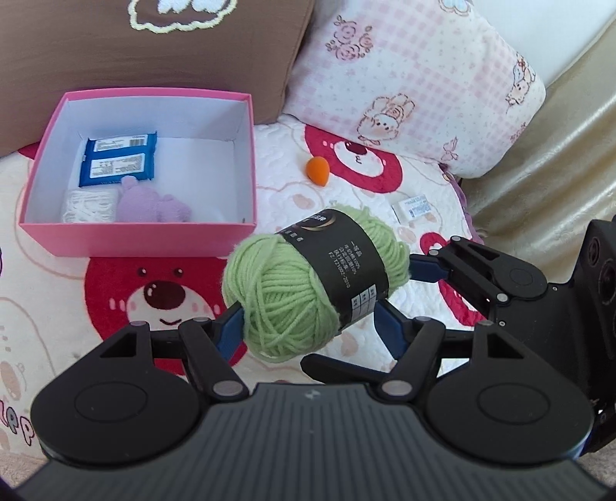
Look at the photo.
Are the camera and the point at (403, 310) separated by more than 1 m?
no
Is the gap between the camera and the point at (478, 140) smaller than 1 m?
yes
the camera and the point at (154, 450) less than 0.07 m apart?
yes
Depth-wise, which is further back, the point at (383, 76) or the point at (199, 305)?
My answer is the point at (383, 76).
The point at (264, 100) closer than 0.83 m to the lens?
yes
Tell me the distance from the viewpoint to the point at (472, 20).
0.343 m or so.
